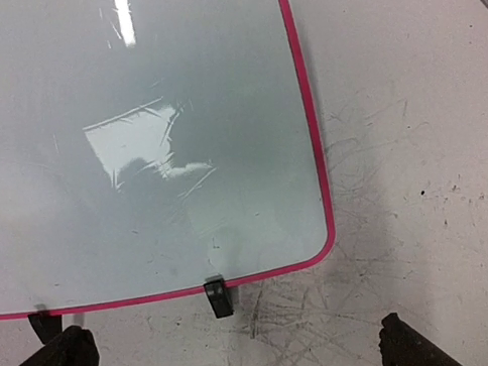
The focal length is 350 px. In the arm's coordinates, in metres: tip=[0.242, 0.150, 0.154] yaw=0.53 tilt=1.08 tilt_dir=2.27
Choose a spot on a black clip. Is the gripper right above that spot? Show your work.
Black clip: at (218, 294)
Spot straight below the gripper: (306, 365)
Error right in the image ~ -0.057 m
Error up in the image ~ 0.053 m
Image right, in the arm's axes = (cos(yaw), sin(yaw)) = (cos(0.53), sin(0.53)) = (0.863, 0.506)
Image up, in the arm's axes = (-sin(yaw), cos(yaw)) = (-0.506, 0.863)
Move = error right * image right + error up * image up = -0.057 * (0.863, 0.506) + 0.053 * (-0.506, 0.863) = (-0.076, 0.017) m
New position = tip + move = (0.242, 0.150) + (-0.076, 0.017) = (0.166, 0.167) m
Distance to move = sqrt((-0.076)**2 + 0.017**2) = 0.078 m
Lined up (within 0.02 m)? 0.078 >= 0.02, so no
